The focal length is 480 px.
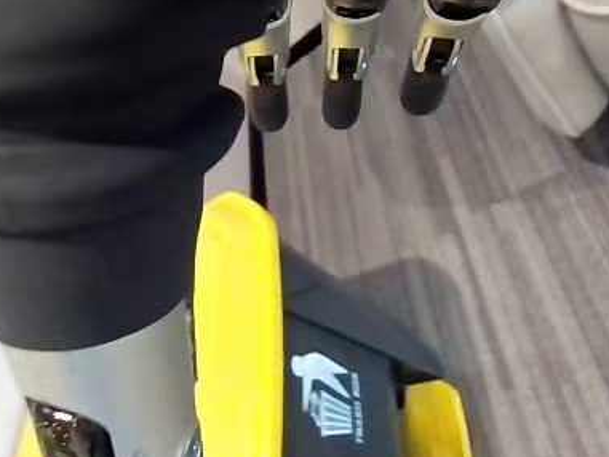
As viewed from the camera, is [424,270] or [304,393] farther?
[424,270]

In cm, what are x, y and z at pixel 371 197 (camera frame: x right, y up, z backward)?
(12.5, 5.9, -91.5)

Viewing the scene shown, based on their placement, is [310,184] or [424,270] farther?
[310,184]

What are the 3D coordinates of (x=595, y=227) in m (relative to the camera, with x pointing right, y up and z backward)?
(0.372, 0.002, -0.650)

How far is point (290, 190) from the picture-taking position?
3.562 feet

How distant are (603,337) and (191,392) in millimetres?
648

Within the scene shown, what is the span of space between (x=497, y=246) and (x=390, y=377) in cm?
27.2

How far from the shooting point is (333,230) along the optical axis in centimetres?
94.8

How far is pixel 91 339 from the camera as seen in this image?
49mm

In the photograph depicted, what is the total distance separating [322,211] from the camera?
0.988 m

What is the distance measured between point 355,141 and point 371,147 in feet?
0.173

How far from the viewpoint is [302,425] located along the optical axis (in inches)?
15.17

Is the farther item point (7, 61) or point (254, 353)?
point (254, 353)

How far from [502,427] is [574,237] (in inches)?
10.28

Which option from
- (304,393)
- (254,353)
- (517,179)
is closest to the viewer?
(254,353)

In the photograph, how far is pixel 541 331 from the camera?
638mm

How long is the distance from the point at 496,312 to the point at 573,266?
4.39 inches

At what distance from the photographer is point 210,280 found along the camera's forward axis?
38.7 centimetres

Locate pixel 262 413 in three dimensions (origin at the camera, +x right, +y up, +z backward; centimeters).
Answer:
(-2.8, -12.2, -32.3)

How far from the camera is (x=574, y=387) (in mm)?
589

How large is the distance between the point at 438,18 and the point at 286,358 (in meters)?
0.325

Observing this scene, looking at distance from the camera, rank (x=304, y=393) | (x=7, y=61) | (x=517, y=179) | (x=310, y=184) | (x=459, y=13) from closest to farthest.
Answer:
(x=7, y=61), (x=459, y=13), (x=304, y=393), (x=517, y=179), (x=310, y=184)

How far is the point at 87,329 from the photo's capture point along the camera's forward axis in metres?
0.048
